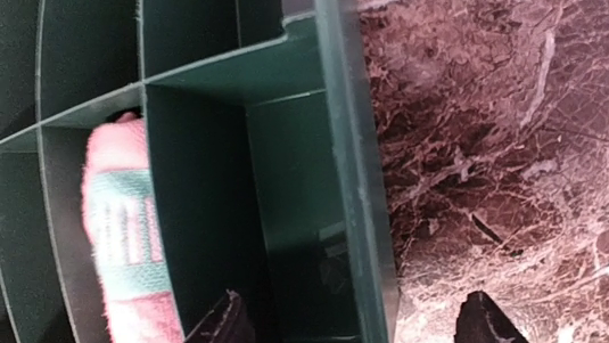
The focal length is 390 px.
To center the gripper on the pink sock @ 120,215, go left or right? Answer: left
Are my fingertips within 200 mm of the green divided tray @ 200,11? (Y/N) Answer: Y
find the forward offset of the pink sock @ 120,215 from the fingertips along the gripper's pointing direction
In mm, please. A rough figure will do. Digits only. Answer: 36
